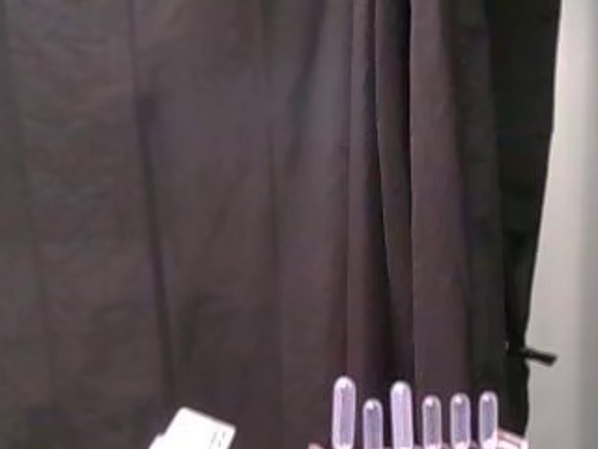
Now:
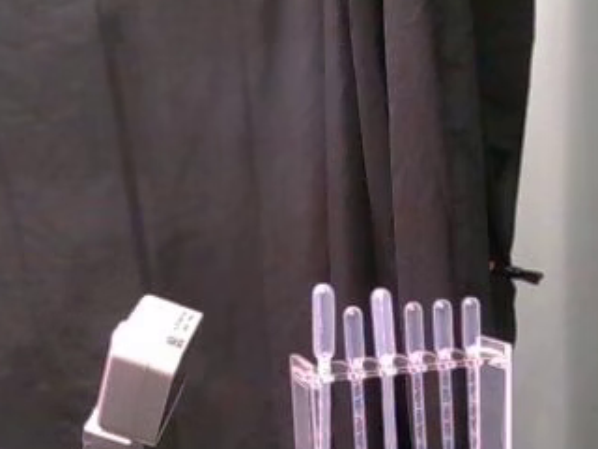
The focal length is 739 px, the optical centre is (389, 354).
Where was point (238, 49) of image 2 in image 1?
[267, 132]
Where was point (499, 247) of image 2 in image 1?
[515, 328]
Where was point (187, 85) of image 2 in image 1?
[217, 164]
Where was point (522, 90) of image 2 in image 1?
[540, 179]
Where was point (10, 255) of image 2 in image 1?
[35, 320]
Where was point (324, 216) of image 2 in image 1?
[343, 293]
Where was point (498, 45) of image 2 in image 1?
[517, 136]
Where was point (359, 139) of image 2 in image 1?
[381, 222]
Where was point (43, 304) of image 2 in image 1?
[64, 369]
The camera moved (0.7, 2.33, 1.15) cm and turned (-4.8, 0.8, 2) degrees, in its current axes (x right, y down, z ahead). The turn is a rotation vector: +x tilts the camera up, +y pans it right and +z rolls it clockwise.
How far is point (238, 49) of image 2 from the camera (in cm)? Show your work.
Match in image 1: (267, 132)
Lens distortion: small
Corrected for the turn = (267, 132) rotated by (4.8, -0.8, -2) degrees = (244, 67)
Parallax in y = 67 - 49 = 18 px
Pixels from centre = 67 - 354 = -287 px
Depth = (focal length * move down - pixels from centre * move ahead) / parallax = (739 * 2.33 - (-287) * 1.15) / 18 = (1721.87 - (-330.05)) / 18 = 2051.92 / 18 = 114.0 cm
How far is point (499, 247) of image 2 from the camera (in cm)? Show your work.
Match in image 1: (515, 328)
Lens distortion: small
Corrected for the turn = (515, 328) rotated by (4.8, -0.8, -2) degrees = (503, 262)
Parallax in y = 262 - 247 = 15 px
Pixels from centre = 262 - 354 = -92 px
Depth = (focal length * move down - pixels from centre * move ahead) / parallax = (739 * 2.33 - (-92) * 1.15) / 15 = (1721.87 - (-105.8)) / 15 = 1827.67 / 15 = 121.8 cm
